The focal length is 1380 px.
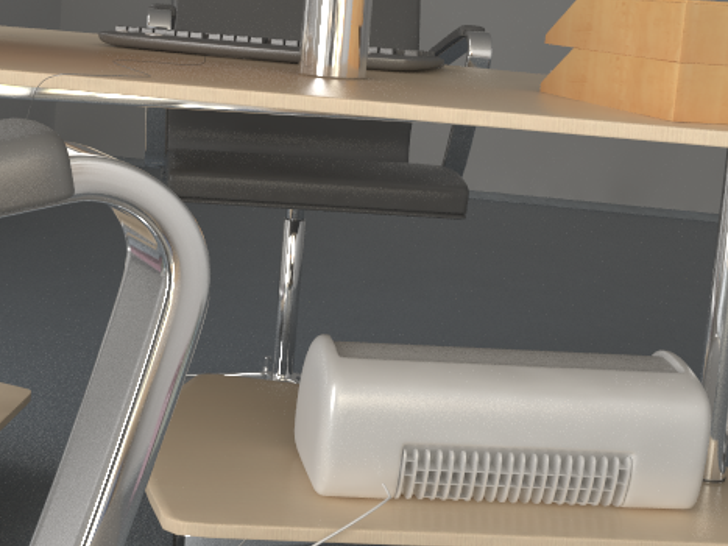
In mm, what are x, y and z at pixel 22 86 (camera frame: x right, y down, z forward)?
(-367, -200, 1453)

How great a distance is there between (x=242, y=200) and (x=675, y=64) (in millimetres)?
983

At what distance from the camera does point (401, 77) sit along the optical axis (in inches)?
67.2

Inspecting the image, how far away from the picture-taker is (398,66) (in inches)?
70.5

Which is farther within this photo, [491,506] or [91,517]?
[491,506]

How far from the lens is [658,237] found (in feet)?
17.4

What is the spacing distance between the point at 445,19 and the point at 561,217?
3.17 feet

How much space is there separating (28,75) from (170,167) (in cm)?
84

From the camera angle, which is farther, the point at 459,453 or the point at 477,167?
the point at 477,167

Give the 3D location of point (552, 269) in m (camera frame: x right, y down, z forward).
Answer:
(0.59, -0.02, 4.50)

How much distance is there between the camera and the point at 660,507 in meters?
1.62

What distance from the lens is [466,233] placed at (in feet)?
16.5

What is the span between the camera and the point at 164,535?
210 centimetres

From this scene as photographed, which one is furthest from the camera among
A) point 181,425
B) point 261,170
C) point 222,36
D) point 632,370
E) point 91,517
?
point 261,170

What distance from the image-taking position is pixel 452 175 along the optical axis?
229cm

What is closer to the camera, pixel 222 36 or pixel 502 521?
pixel 502 521

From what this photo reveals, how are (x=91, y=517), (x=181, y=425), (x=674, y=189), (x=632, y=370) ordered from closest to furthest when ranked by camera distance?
(x=91, y=517) < (x=632, y=370) < (x=181, y=425) < (x=674, y=189)

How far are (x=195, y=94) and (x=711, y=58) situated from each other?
493 mm

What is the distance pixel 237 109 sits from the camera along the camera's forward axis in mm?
1511

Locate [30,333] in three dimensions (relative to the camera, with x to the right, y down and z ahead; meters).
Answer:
(-0.77, 0.14, 3.14)

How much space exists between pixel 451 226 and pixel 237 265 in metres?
1.25

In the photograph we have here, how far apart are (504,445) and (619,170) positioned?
14.6 feet

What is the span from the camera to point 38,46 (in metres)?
1.77
